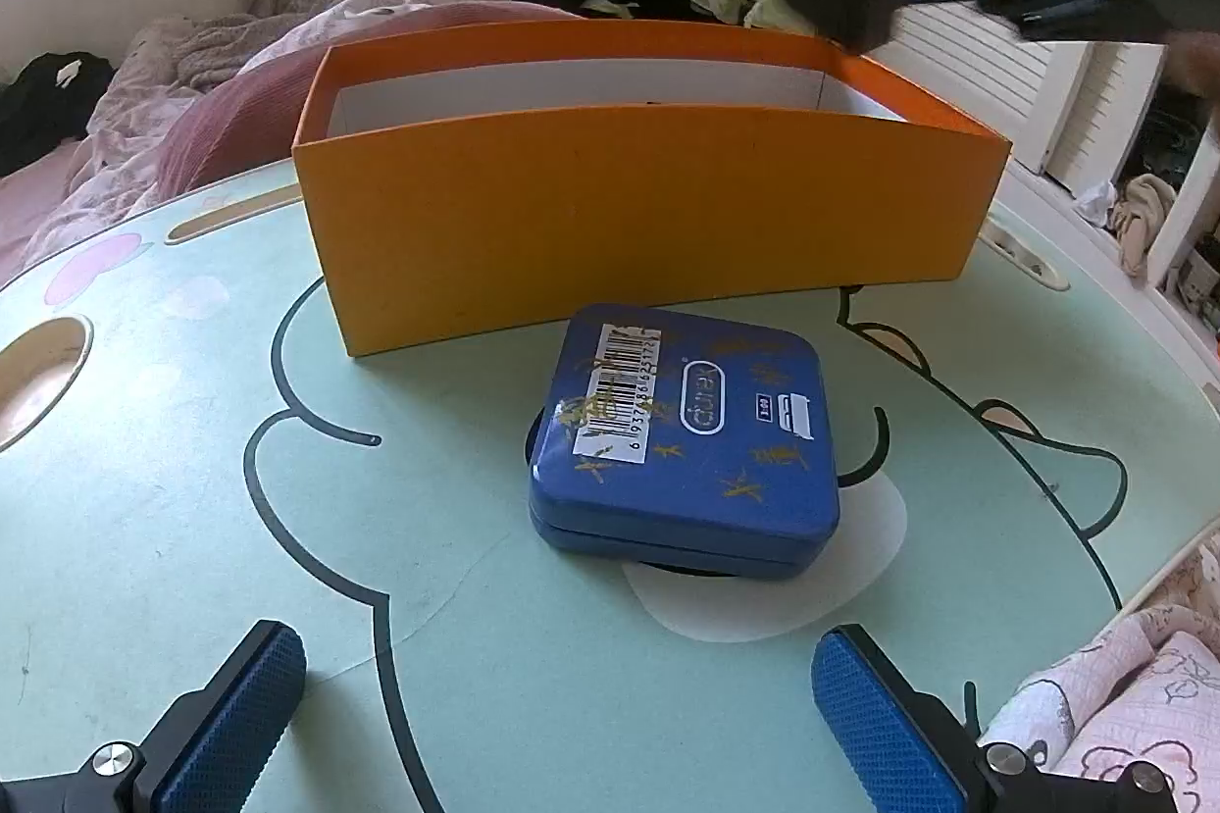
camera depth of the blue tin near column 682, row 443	0.12 m
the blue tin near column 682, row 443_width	0.06 m
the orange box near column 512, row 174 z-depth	0.14 m
